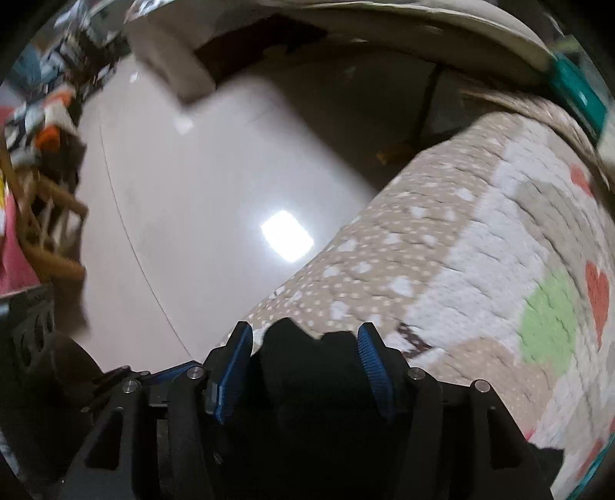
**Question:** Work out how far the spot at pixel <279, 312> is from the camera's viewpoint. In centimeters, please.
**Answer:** I'd estimate 17.0 centimeters.

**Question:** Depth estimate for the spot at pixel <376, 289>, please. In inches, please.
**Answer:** The camera is 5.5 inches from the spot at pixel <376, 289>.

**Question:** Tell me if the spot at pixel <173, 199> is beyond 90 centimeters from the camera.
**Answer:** no

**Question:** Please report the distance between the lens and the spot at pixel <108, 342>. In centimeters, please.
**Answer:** Roughly 46.9 centimeters from the viewpoint.

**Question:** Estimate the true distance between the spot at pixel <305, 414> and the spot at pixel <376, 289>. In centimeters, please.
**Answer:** About 8.7 centimeters, straight-line.

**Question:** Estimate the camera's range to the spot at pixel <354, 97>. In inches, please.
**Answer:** The spot at pixel <354, 97> sits about 22.3 inches away.

